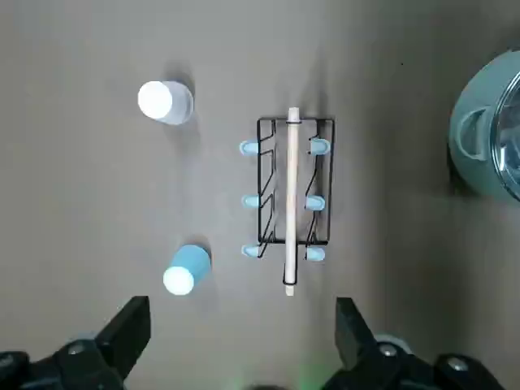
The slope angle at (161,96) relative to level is 4°.
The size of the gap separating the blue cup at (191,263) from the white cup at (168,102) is 226mm.
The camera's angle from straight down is 13°.
